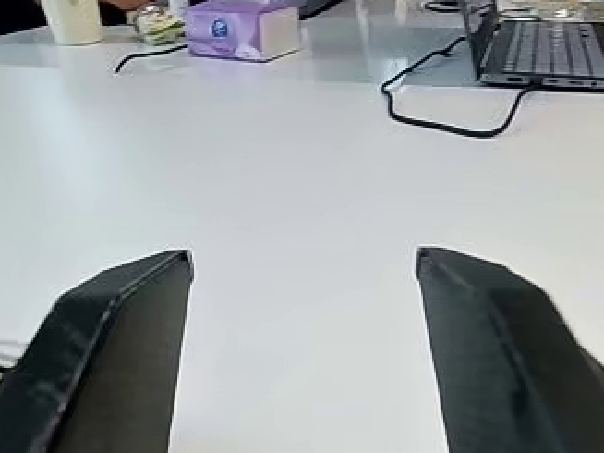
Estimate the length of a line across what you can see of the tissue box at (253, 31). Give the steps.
Physical size ≈ 14.8 cm
Edges: (187, 31), (298, 31)
Size in the image = 298 - 187 = 111 px
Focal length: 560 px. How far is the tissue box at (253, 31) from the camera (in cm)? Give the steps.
Depth = focal length × physical size / size in the image = 560 × 14.8 / 111 = 74.7 cm
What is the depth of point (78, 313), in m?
0.07
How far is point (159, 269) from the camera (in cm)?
8.7
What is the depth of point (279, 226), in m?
0.34
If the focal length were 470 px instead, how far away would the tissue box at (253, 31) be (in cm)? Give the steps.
Depth = focal length × physical size / size in the image = 470 × 14.8 / 111 = 62.7 cm
